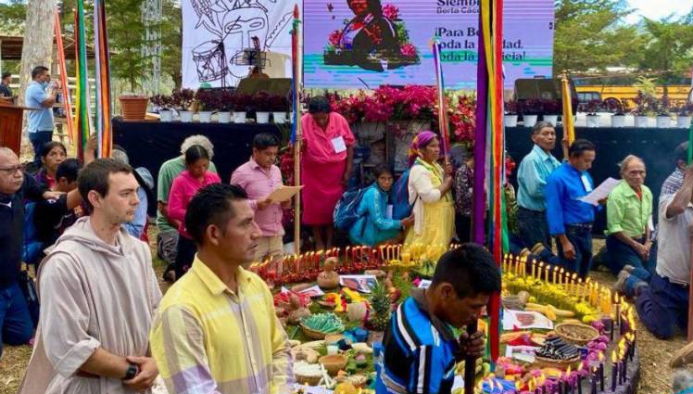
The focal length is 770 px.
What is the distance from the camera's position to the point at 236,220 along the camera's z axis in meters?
2.71

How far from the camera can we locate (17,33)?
110ft

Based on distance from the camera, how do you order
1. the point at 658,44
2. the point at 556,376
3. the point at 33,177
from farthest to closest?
the point at 658,44 → the point at 33,177 → the point at 556,376

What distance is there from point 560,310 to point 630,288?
878 mm

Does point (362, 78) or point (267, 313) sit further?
point (362, 78)

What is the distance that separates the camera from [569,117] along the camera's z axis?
8.01 metres

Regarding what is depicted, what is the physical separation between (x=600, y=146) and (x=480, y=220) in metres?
6.46

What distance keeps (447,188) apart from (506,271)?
3.57 feet

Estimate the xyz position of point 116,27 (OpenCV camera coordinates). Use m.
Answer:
(-5.24, -3.86, 17.83)

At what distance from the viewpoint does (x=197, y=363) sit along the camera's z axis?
255 centimetres

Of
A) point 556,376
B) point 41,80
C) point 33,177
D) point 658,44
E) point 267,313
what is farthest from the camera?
point 658,44

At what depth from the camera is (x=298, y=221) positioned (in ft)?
27.2

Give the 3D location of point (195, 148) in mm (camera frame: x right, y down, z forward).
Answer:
(-1466, -468, 7567)

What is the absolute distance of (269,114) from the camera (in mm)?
10647

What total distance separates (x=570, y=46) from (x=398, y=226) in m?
20.5

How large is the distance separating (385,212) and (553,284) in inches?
88.6

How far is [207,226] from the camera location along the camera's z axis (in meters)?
2.72

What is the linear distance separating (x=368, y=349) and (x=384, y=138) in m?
4.68

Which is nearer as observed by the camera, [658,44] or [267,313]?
[267,313]

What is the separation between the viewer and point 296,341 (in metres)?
5.95

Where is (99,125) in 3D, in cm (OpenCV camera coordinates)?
(-177, -51, 560)

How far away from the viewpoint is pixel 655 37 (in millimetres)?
26824

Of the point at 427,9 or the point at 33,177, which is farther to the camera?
the point at 427,9
